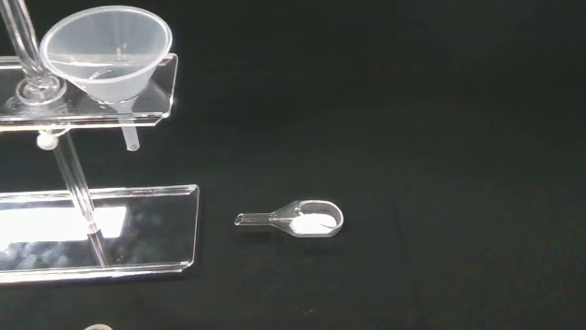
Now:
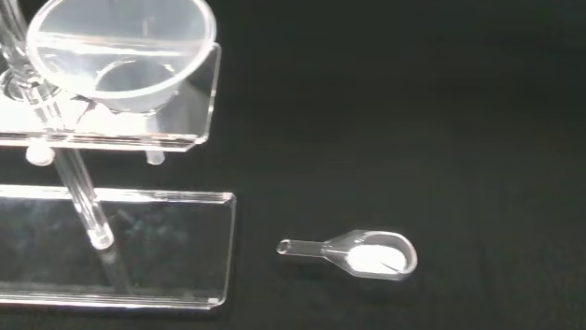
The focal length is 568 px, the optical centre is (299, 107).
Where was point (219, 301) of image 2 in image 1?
[189, 263]
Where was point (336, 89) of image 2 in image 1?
[279, 102]
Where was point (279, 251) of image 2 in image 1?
[235, 223]
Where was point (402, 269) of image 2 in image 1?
[333, 228]
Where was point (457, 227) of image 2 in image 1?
[377, 198]
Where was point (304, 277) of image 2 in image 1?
[257, 242]
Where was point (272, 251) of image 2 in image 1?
[230, 225]
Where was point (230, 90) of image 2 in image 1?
[192, 109]
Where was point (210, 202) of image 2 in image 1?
[178, 194]
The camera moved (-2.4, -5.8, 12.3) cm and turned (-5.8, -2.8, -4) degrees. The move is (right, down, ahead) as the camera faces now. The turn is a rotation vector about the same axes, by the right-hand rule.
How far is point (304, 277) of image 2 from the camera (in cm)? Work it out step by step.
In image 1: (257, 242)
Lens distortion: small
With the camera's turn undone = (257, 242) rotated by (5.8, 2.8, 4) degrees = (278, 180)
Shift in y = 180 - 277 = -97 px
Pixels from centre = 180 - 107 = 73 px
Depth = (focal length × move down - pixels from centre × move ahead) / shift = (568 × (-5.8) - 73 × 12.3) / (-97) = (-3294.4 - 897.9) / (-97) = -4192.3 / (-97) = 43.2 cm
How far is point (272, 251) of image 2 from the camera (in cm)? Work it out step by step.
In image 1: (230, 225)
Lens distortion: small
With the camera's turn undone = (230, 225) rotated by (5.8, 2.8, 4) degrees = (253, 162)
Shift in y = 162 - 251 = -89 px
Pixels from centre = 162 - 107 = 55 px
Depth = (focal length × move down - pixels from centre × move ahead) / shift = (568 × (-5.8) - 55 × 12.3) / (-89) = (-3294.4 - 676.5) / (-89) = -3970.9 / (-89) = 44.6 cm
